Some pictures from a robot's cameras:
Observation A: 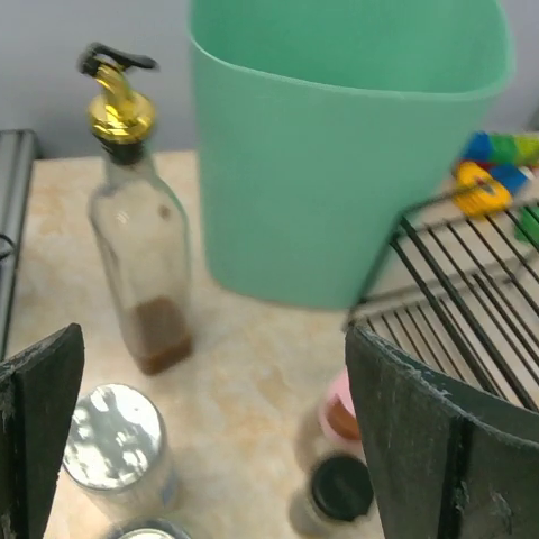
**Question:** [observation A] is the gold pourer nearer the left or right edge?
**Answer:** Left.

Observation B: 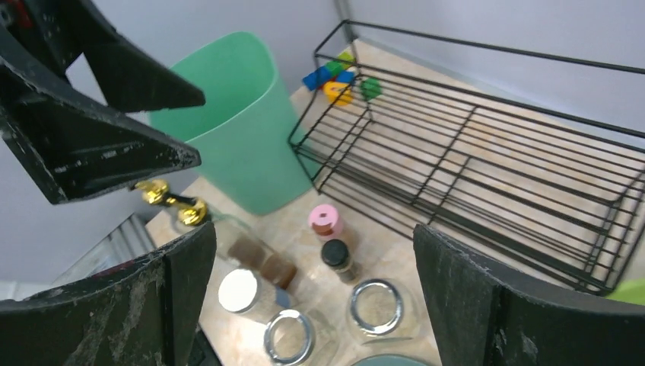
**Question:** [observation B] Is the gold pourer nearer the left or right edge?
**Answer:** Left.

